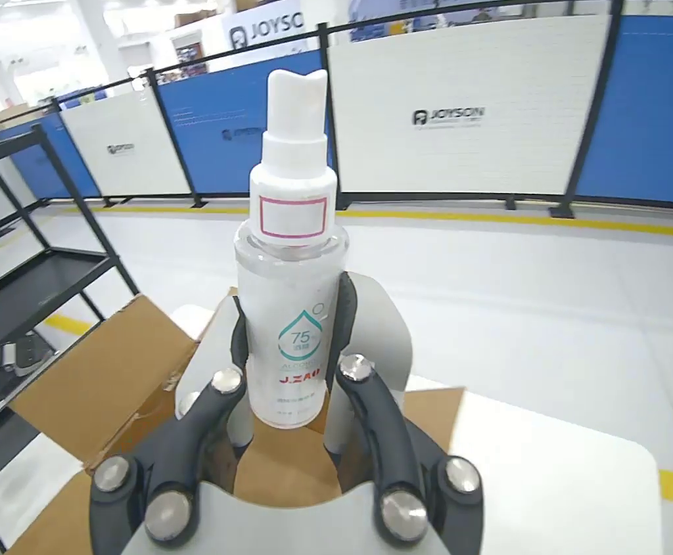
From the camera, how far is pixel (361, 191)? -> About 8.2 ft
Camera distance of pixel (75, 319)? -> About 5.7 ft
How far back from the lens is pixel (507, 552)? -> About 1.3 ft
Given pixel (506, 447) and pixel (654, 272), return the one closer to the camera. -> Pixel (506, 447)
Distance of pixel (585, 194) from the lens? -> About 6.6 ft
